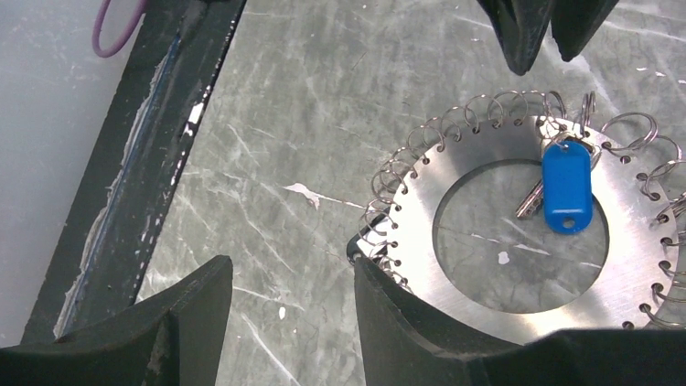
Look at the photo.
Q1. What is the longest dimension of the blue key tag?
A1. approximately 4.9 centimeters

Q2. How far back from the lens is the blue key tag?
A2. approximately 20.8 centimeters

